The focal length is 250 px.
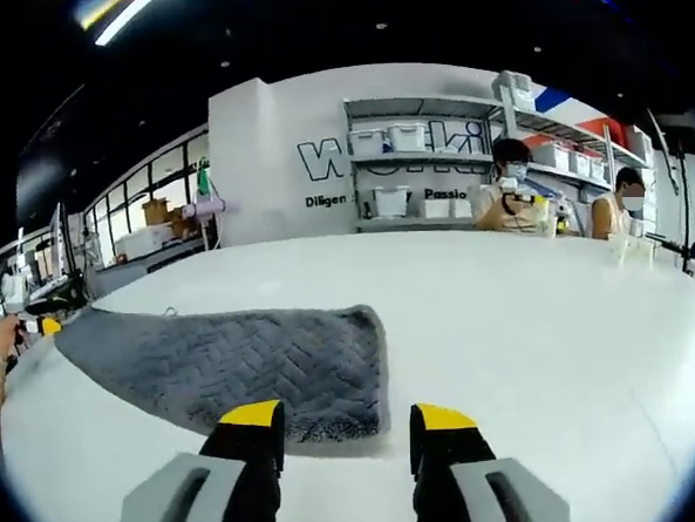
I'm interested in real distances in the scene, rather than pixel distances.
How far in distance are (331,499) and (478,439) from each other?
0.09m

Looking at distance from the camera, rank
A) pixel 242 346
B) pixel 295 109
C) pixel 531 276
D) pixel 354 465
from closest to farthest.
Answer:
pixel 354 465 → pixel 242 346 → pixel 531 276 → pixel 295 109

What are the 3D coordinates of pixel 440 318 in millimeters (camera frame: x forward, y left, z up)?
(269, -109, -66)

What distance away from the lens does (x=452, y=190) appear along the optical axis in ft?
9.07

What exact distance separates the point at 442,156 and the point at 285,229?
202.0 centimetres

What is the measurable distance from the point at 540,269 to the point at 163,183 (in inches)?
204.55

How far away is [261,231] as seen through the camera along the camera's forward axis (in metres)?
2.92

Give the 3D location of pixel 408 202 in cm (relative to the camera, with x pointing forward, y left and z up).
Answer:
(259.6, -66.1, 65.0)

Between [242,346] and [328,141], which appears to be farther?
[328,141]

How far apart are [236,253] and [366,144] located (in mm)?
1765

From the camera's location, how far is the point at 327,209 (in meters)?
2.96

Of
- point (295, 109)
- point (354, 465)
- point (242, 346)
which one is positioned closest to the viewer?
point (354, 465)

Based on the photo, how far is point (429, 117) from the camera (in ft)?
8.29

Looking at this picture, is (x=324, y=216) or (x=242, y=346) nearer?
(x=242, y=346)

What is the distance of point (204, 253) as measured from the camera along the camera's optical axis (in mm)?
1116

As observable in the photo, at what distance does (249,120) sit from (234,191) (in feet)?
3.12

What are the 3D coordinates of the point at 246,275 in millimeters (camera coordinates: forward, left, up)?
(566, 245, -31)

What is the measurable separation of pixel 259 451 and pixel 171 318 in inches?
14.50

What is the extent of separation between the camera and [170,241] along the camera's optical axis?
2.25 metres

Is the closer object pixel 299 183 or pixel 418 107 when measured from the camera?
pixel 418 107

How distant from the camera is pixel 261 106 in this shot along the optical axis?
254.9 centimetres

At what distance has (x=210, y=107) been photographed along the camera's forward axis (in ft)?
8.29

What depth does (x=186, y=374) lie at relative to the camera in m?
0.18
